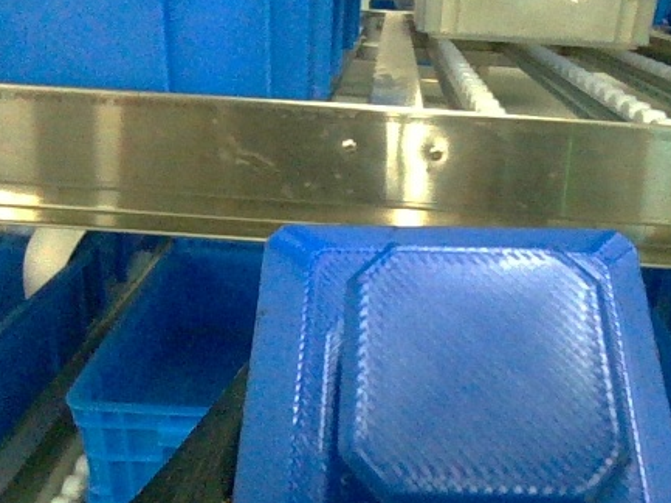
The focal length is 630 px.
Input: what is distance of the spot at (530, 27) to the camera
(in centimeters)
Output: 97.7 centimeters.
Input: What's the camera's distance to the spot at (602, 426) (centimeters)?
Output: 6.2 centimeters.
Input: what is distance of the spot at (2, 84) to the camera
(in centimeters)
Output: 39.4 centimeters.
